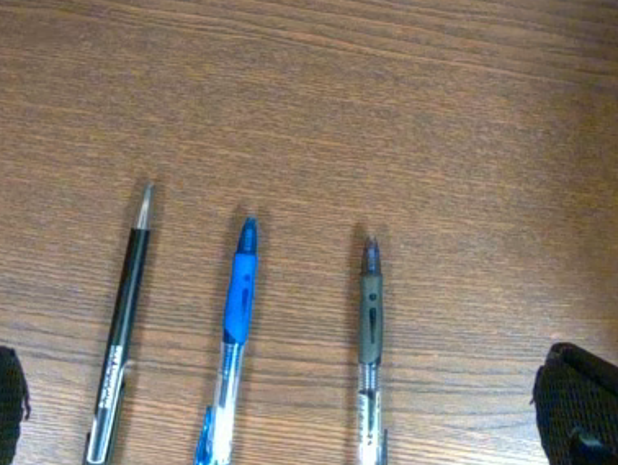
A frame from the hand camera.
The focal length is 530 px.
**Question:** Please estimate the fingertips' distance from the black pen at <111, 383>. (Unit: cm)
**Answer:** The fingertips are 17.6 centimeters from the black pen at <111, 383>.

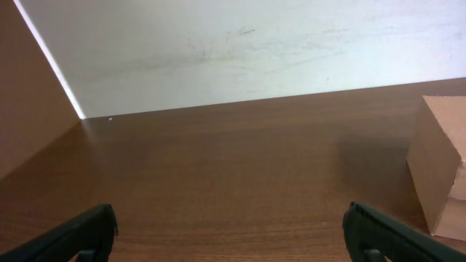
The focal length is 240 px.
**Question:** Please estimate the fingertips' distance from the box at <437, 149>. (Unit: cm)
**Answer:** The fingertips are 26.3 centimeters from the box.

